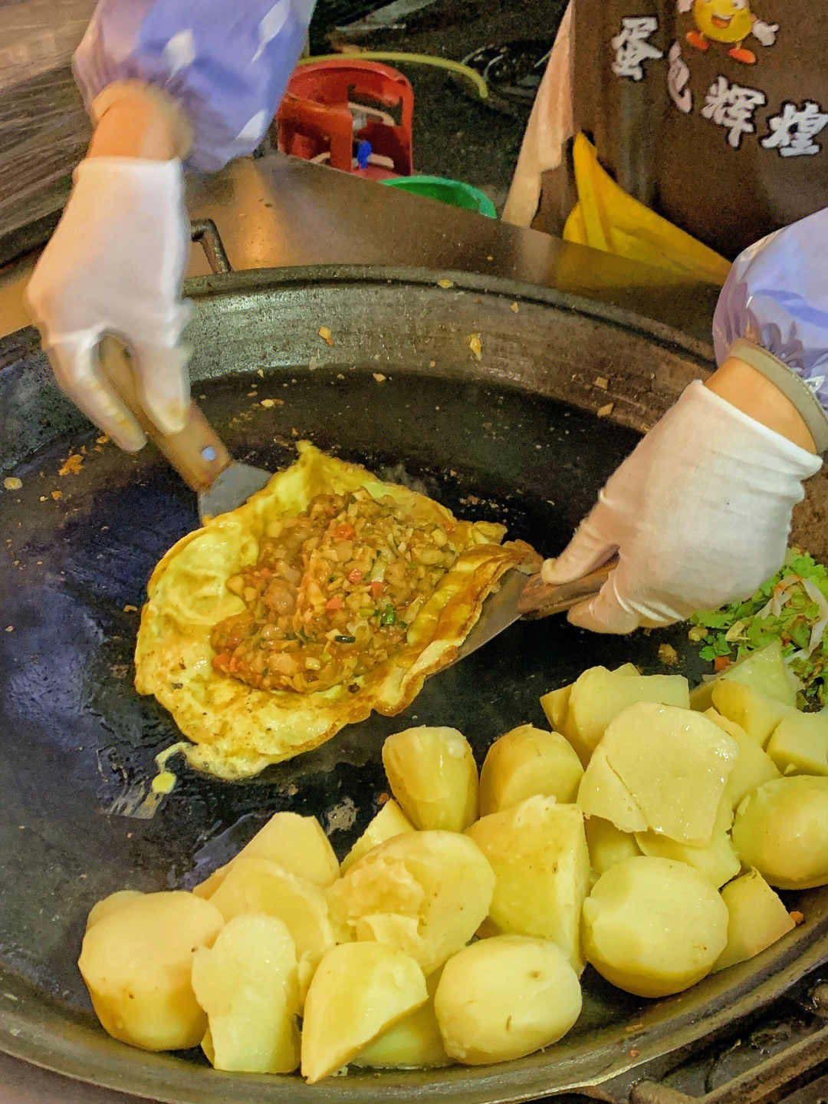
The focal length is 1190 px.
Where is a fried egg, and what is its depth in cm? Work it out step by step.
Pixel: (208, 601)
Endpoints: (139, 690), (520, 541)
Size in the image = √((520 − 139)² + (690 − 541)²) = 409 px
Actual size ≈ 25.1 cm
Depth = focal length × actual size ÷ size in the image = 1190 × 25.1 ÷ 409 = 73.0 cm
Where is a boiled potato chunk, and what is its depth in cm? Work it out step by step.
Pixel: (537, 870)
Endpoints: (521, 802), (579, 972)
Size in the image = √((579 − 521)² + (972 − 802)²) = 180 px
Actual size ≈ 8.8 cm
Depth = focal length × actual size ÷ size in the image = 1190 × 8.8 ÷ 180 = 58.2 cm
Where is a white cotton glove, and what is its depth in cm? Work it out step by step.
Pixel: (118, 289)
Endpoints: (118, 157), (123, 446)
Size in the image = √((123 − 118)² + (446 − 157)²) = 289 px
Actual size ≈ 15.8 cm
Depth = focal length × actual size ÷ size in the image = 1190 × 15.8 ÷ 289 = 65.1 cm
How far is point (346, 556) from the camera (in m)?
0.751
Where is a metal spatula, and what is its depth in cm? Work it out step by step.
Pixel: (186, 443)
Endpoints: (98, 346), (241, 502)
Size in the image = √((241 − 98)² + (502 − 346)²) = 212 px
Actual size ≈ 13.4 cm
Depth = focal length × actual size ÷ size in the image = 1190 × 13.4 ÷ 212 = 75.2 cm
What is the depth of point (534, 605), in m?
0.732
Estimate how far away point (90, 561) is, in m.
0.760
